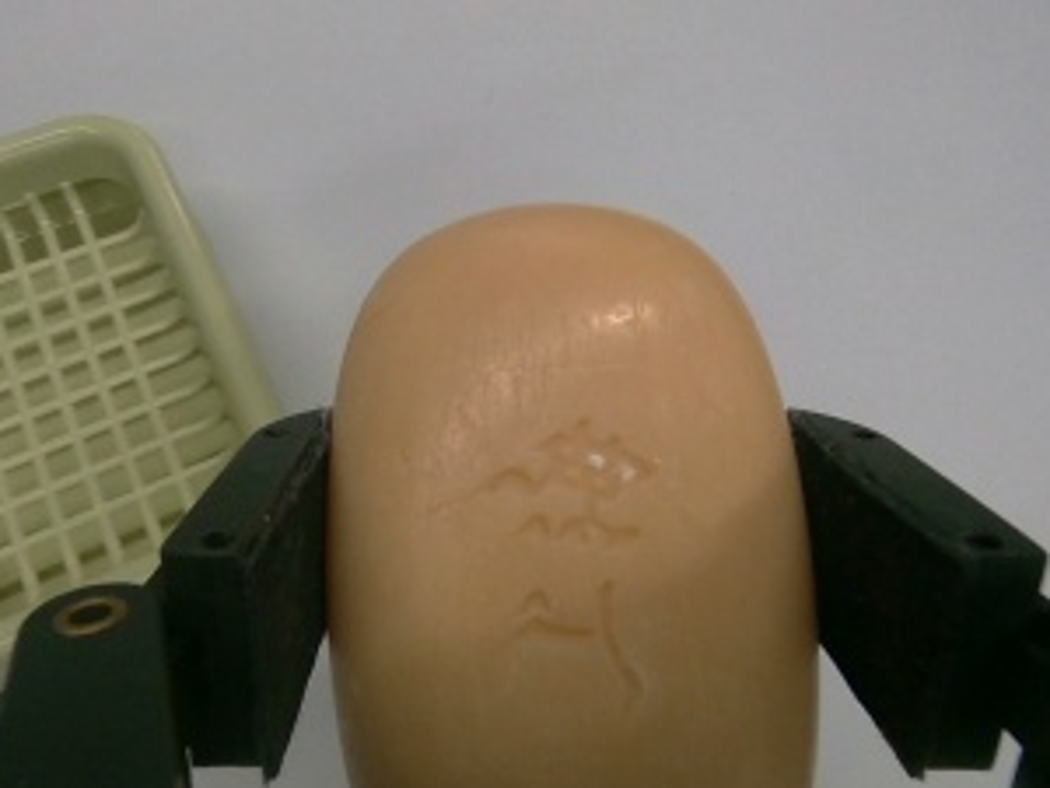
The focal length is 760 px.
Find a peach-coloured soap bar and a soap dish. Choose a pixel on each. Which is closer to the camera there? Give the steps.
Peach-coloured soap bar: at (575, 593), depth: about 7.3 cm
Soap dish: at (33, 383), depth: about 17.4 cm
Compare the depths: 7.3 < 17.4
Closer to the camera: peach-coloured soap bar
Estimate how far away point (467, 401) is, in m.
0.08
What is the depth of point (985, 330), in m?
0.21
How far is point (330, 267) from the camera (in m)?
0.21
